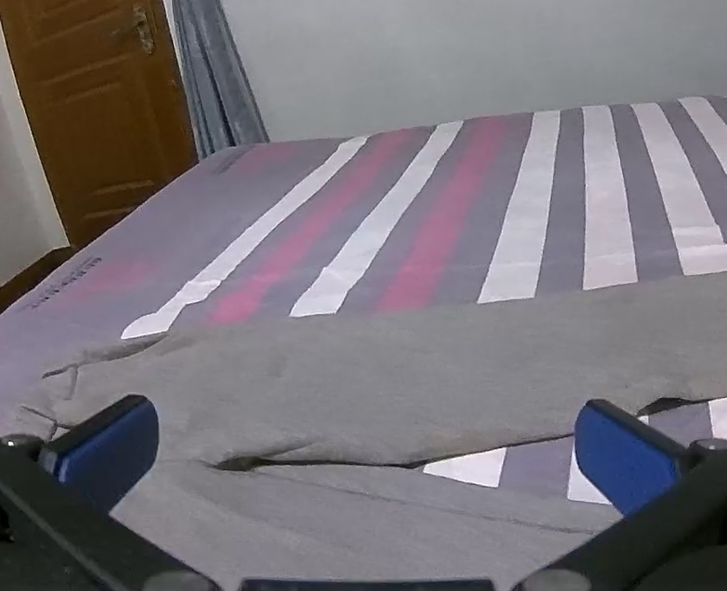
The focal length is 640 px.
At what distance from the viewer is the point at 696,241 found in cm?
62.9

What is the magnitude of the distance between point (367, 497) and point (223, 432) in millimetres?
159

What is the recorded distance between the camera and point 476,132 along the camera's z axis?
1.225m

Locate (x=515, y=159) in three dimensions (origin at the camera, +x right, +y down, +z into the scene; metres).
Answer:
(0.251, -0.222, 1.019)

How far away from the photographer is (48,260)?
8.737ft

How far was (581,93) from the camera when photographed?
1.848 meters

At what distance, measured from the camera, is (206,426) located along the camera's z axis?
54.0 centimetres

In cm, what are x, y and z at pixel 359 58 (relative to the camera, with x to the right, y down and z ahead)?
(-1.6, -77.3, 199.7)

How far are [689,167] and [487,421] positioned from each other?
1.892 ft

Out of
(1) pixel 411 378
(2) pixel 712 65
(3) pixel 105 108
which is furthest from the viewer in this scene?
(3) pixel 105 108

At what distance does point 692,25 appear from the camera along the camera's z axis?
164.7cm

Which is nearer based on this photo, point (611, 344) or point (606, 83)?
point (611, 344)

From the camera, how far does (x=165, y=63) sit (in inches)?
84.66

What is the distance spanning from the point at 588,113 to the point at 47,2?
83.64 inches

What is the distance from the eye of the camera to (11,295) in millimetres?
2417

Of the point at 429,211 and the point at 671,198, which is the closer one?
the point at 671,198

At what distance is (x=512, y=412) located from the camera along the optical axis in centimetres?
47.4

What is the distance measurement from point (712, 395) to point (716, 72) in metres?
1.695

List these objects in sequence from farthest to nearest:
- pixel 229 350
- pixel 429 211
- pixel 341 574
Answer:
pixel 429 211 → pixel 229 350 → pixel 341 574

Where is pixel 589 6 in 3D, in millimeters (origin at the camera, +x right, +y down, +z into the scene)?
(692, -873, 1723)

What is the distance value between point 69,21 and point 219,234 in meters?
1.788

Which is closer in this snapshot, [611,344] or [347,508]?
[347,508]

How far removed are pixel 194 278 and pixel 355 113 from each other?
1.388 meters
